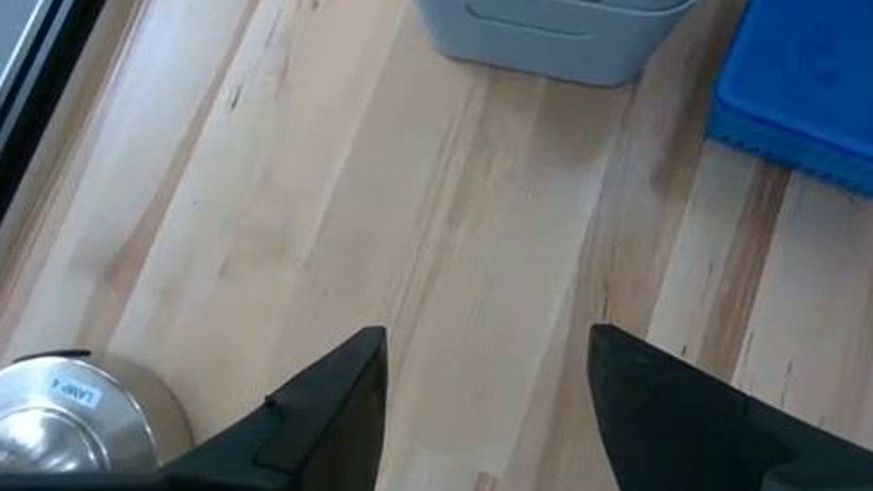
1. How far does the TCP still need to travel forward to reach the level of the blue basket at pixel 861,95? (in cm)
~20.7 centimetres.
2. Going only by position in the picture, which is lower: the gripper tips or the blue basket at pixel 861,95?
The gripper tips.
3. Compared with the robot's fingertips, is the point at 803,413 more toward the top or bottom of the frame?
Bottom.
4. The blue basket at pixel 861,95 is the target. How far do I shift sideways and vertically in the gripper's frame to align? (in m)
Right 0.203 metres / up 0.031 metres.
